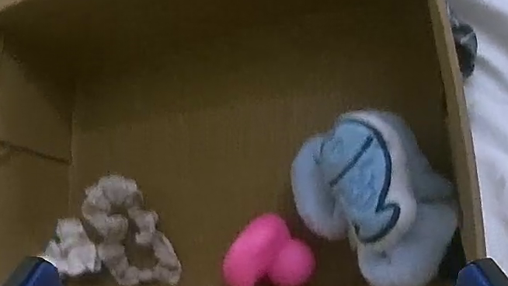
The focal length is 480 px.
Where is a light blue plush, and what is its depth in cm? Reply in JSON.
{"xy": [367, 186], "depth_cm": 20.8}
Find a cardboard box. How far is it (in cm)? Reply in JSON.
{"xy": [178, 57], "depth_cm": 34.2}
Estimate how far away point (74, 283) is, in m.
0.306
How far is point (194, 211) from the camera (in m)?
0.305
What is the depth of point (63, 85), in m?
0.359
